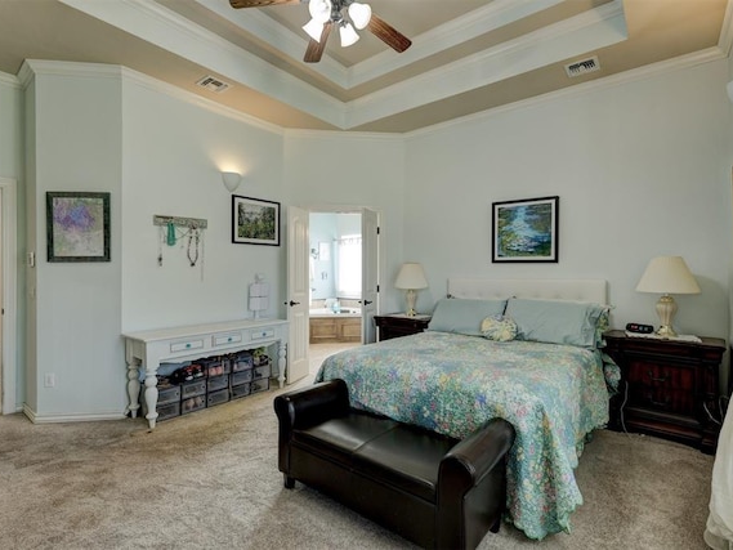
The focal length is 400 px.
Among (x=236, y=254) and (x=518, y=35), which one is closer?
(x=518, y=35)

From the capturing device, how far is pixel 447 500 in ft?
5.56

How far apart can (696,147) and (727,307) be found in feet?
4.29

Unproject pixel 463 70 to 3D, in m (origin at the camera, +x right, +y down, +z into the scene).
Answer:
(0.94, -1.99, 3.92)

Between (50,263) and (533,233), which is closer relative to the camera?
(50,263)

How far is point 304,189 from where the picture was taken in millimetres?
5051

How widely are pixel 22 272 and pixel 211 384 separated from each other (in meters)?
1.97

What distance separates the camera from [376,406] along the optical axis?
252cm

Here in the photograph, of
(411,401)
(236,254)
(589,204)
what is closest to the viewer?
(411,401)

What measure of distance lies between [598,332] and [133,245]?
13.2 feet

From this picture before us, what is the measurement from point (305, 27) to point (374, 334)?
341cm

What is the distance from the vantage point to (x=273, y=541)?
1964 mm

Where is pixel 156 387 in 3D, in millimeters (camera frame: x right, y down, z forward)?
(-1771, 947, 3440)

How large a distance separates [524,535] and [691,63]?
3.77 m

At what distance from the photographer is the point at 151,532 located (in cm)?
204

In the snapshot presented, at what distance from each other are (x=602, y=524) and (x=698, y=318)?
212 centimetres

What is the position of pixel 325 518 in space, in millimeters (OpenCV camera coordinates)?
(-217, 1286, 2138)

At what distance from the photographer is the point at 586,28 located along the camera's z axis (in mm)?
3190

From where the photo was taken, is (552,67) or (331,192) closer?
(552,67)

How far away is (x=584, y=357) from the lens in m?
2.83

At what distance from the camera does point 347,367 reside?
2699mm

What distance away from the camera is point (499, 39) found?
3.51 metres

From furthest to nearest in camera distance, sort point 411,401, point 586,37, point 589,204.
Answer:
point 589,204 → point 586,37 → point 411,401
